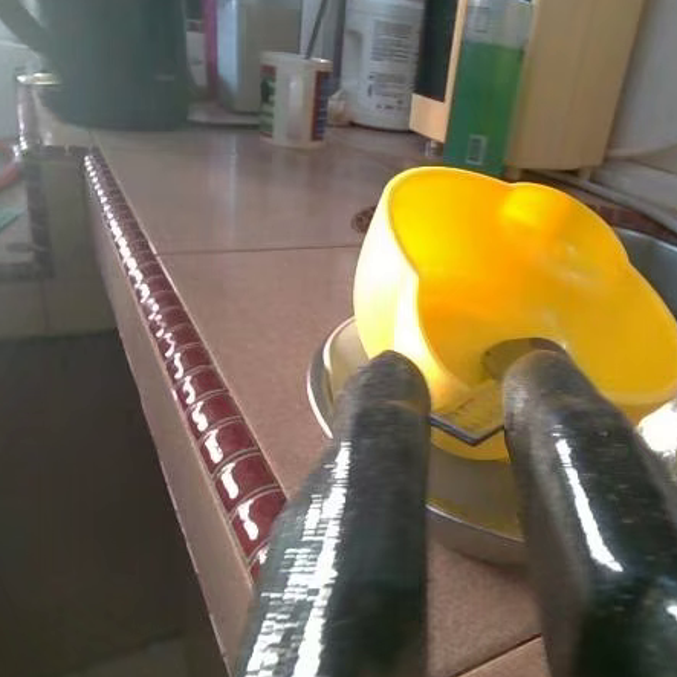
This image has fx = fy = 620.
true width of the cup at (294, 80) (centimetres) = 7.0
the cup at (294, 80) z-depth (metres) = 0.654
